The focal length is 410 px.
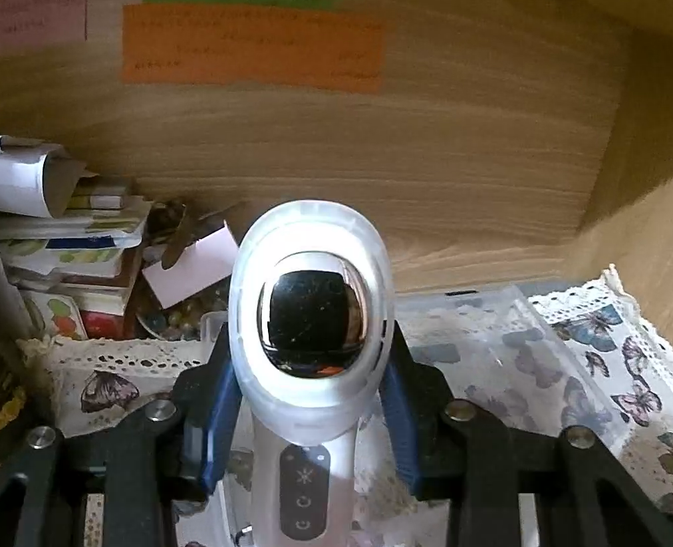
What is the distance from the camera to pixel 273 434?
4.38 inches

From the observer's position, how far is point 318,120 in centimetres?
31.7

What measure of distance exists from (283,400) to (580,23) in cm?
44.4

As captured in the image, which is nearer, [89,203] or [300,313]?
[300,313]

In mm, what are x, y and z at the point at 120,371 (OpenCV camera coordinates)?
(-153, 75, 260)

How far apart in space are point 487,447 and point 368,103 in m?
0.30

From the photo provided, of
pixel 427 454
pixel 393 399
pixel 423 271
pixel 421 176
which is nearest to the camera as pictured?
pixel 427 454

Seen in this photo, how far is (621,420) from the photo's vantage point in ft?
1.00

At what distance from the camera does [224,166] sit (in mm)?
318

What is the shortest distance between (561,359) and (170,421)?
40.0 centimetres

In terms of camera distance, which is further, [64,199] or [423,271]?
[423,271]

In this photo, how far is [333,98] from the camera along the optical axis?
307mm

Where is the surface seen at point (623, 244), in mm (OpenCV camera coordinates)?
(349, -24, 406)

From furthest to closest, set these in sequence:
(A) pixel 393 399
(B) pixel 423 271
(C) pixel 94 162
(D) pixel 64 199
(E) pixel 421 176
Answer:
(B) pixel 423 271 → (E) pixel 421 176 → (C) pixel 94 162 → (D) pixel 64 199 → (A) pixel 393 399

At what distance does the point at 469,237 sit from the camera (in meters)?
0.44

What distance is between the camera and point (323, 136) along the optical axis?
0.33 m

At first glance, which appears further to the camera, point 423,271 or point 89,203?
point 423,271

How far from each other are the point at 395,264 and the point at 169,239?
23.6cm

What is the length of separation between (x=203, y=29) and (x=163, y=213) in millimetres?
147

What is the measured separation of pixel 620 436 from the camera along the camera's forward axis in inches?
11.46

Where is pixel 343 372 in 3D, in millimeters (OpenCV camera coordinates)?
(2, 24, 96)

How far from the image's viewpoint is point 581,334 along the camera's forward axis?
40.2 centimetres

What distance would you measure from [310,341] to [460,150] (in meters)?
0.33
